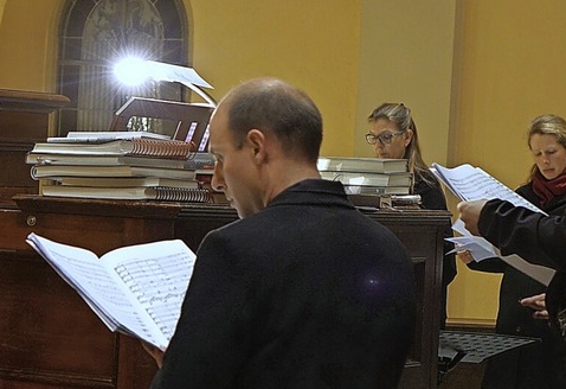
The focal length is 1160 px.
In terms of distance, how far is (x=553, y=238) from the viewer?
2637mm

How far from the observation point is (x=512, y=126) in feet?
22.2

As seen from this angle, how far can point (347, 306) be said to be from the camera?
1.92 m

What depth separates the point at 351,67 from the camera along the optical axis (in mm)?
7273

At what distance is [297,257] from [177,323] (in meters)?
0.28

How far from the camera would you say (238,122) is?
2.02 metres

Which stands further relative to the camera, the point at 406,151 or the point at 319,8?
the point at 319,8

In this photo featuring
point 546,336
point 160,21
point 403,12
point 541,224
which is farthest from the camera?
point 160,21

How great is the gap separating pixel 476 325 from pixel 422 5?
2143 mm

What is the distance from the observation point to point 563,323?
113 inches

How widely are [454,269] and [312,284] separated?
2914 millimetres

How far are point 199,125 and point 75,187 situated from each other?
0.56m

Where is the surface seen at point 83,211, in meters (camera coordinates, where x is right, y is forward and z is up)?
(-0.46, 2.68, -0.04)

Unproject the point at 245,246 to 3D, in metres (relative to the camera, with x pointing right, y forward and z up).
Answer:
(-0.06, 1.88, -0.08)

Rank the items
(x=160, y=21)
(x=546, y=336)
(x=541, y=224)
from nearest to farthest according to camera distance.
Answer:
(x=541, y=224), (x=546, y=336), (x=160, y=21)

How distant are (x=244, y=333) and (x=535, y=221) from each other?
1.07 m

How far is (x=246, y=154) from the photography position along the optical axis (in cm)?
202

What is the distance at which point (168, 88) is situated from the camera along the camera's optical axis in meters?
8.22

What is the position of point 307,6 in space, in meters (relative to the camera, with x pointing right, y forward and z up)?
(0.15, 7.40, 1.20)

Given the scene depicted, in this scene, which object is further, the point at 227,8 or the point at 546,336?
the point at 227,8

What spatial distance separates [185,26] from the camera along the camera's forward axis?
828 cm

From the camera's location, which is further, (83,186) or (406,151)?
(406,151)

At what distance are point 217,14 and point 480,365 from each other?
3472 millimetres
